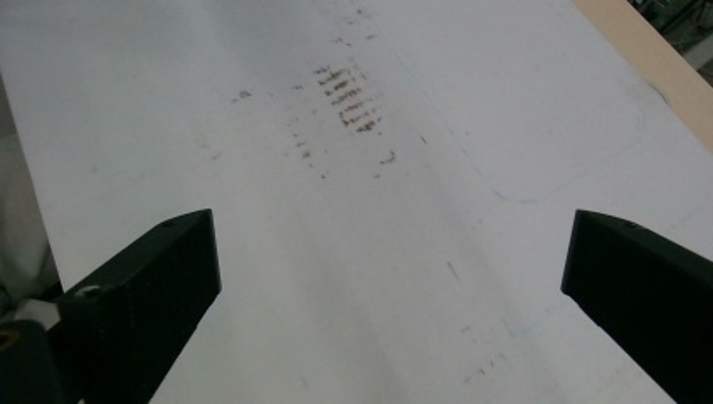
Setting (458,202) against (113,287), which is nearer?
(113,287)

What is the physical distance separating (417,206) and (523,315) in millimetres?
107

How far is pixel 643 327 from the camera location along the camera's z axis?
0.241 ft

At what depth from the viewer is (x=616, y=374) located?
247 millimetres

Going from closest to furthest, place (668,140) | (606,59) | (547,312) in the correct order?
1. (547,312)
2. (668,140)
3. (606,59)

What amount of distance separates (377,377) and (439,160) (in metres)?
0.166

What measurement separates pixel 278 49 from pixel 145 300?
0.292 meters

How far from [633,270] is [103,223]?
0.293m

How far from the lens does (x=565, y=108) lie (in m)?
0.323

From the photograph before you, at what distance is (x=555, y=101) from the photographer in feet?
1.064

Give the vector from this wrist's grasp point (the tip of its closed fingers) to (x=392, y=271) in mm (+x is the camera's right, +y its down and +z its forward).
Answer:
(17, 43, 146)

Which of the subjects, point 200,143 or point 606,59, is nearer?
point 200,143

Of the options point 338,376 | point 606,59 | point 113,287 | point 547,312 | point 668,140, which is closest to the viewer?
point 113,287

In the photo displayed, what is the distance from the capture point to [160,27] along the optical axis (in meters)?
0.313

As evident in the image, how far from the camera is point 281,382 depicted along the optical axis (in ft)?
0.748

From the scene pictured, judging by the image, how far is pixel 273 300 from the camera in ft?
0.803

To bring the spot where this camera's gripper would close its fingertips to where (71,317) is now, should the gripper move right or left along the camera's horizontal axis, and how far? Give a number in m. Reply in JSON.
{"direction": "left", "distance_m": 0.054}

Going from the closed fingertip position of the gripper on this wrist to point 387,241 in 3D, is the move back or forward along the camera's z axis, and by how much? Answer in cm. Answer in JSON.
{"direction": "forward", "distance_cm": 15.3}

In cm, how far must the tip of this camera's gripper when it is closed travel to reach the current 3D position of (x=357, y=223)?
15.7

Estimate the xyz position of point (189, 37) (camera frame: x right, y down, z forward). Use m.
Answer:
(-0.143, -0.140, 0.312)

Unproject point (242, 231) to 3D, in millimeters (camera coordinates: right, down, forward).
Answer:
(-80, 21, 259)

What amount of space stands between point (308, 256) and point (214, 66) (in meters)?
0.180

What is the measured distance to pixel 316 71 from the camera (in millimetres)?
312

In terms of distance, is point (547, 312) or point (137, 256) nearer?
point (137, 256)

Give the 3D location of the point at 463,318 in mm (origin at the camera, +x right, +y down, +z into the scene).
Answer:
(74, 81, 251)

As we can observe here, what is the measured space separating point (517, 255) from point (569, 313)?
2.09 inches

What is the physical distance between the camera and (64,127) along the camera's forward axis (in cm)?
27.4
